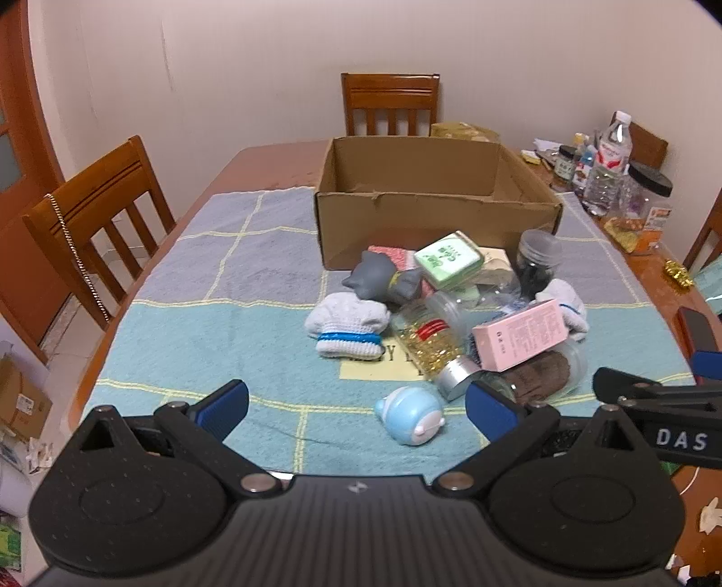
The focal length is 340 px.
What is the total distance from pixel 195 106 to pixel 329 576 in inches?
63.76

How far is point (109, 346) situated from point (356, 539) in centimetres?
42.8

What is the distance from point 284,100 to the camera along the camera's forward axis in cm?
119.0

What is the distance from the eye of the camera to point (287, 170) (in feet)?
2.204

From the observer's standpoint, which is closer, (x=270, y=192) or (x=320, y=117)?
(x=270, y=192)

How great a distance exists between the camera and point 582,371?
25.8 centimetres

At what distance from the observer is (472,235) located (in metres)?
0.370

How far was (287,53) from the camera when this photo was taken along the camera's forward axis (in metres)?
1.044

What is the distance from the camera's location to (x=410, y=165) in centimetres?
52.6

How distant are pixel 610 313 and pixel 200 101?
62.18 inches

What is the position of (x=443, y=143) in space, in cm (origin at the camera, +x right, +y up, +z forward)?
(14.1, 26.3, 49.5)

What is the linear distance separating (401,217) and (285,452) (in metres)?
0.262

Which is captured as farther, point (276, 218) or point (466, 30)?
point (466, 30)

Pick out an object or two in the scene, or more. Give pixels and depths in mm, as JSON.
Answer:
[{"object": "blue-and-grey checked tablecloth", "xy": [181, 312], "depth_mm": 374}]

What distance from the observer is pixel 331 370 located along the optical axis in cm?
31.5

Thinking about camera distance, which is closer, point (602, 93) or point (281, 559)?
point (281, 559)

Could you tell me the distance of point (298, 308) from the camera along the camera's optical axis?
37.5 centimetres

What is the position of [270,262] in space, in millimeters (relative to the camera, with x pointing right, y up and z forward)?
(-115, 55, 433)
